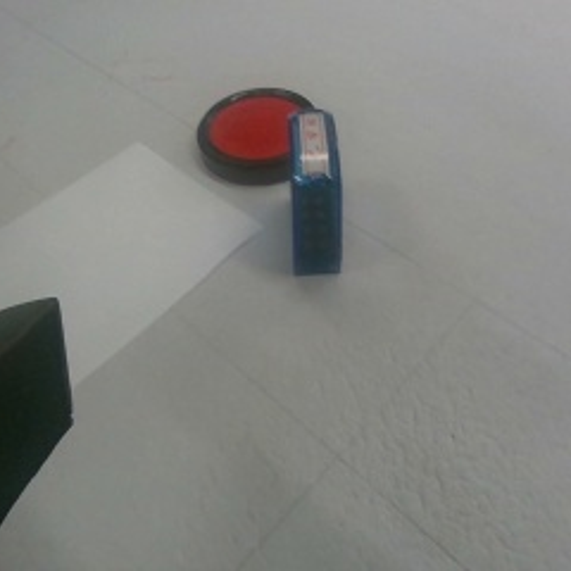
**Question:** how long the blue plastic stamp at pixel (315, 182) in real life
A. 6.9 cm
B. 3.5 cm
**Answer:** A

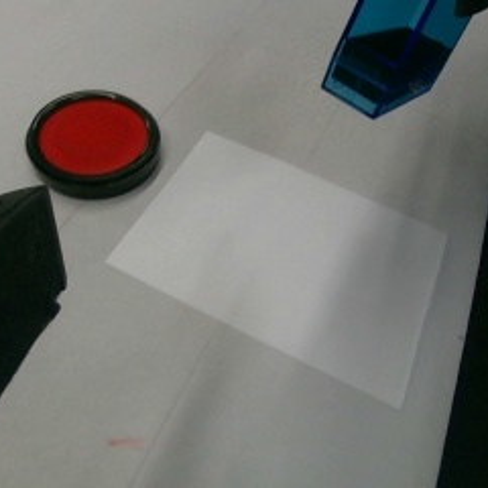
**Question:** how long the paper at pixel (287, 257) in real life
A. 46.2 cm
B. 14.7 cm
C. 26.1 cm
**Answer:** B

